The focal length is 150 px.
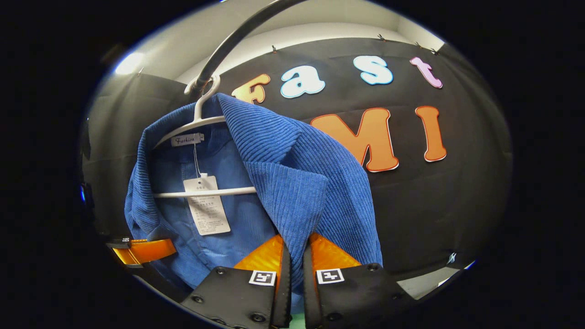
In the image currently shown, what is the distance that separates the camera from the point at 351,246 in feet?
0.42

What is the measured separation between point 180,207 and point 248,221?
121mm

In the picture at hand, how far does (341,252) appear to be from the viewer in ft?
0.29

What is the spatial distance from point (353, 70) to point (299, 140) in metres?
0.78

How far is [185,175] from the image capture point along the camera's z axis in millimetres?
176

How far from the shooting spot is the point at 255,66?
2.236 ft

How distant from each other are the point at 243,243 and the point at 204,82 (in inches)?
10.94

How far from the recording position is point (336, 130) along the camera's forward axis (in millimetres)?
616

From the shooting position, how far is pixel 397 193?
1.860ft

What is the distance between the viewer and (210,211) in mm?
179

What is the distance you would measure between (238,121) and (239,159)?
6.1cm

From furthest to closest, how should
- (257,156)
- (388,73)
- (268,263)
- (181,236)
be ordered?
(388,73) > (181,236) > (257,156) > (268,263)

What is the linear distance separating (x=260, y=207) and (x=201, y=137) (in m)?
0.14

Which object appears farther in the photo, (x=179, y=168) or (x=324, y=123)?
(x=324, y=123)

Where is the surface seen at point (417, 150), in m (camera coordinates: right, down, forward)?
(0.596, -0.094, 0.517)

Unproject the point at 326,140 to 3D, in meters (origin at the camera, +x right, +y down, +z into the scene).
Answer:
(0.034, -0.034, 0.152)

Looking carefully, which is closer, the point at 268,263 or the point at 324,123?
the point at 268,263

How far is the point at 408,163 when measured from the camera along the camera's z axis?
540 mm

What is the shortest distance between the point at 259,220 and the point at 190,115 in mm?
192

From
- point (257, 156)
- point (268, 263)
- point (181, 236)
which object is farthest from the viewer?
point (181, 236)

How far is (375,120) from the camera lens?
570 millimetres

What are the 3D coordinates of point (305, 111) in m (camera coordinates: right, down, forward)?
(0.057, -0.299, 0.645)

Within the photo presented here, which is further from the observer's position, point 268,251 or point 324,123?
point 324,123
